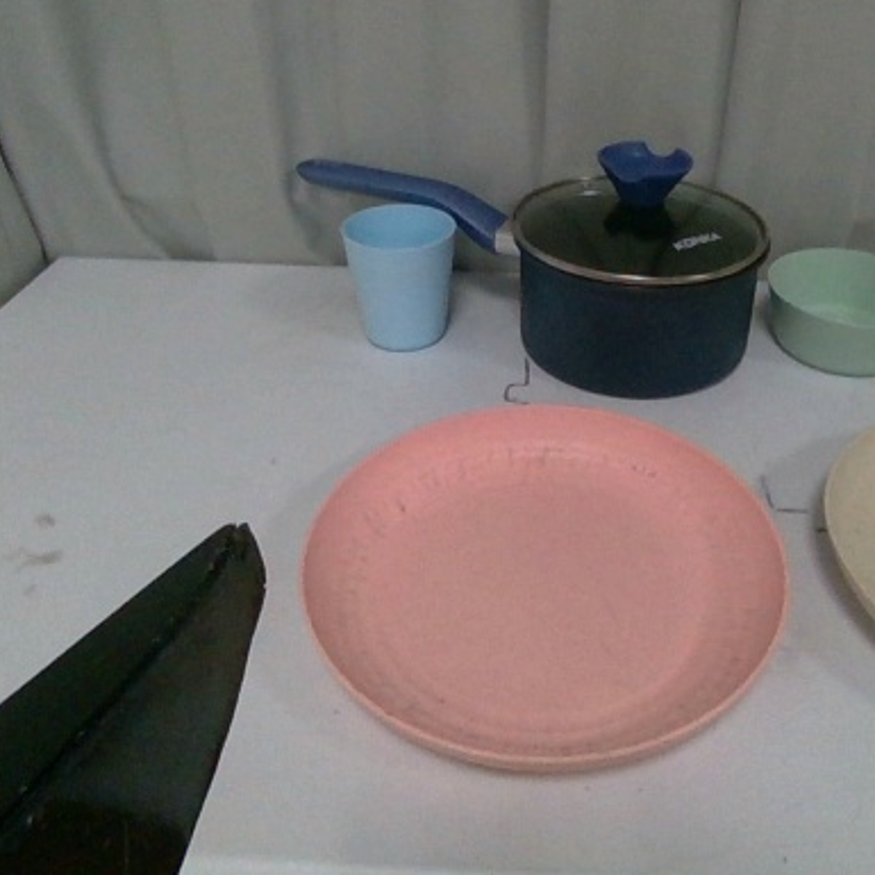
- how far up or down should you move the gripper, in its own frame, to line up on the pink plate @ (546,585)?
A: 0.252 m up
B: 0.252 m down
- B: 0.252 m down
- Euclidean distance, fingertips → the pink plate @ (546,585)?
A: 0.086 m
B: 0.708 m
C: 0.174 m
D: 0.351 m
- D: 0.351 m
